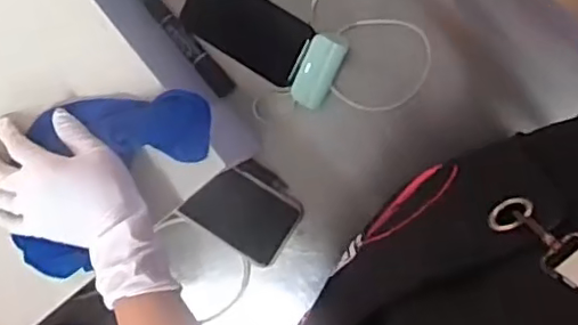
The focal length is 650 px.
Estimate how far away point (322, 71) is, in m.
0.696
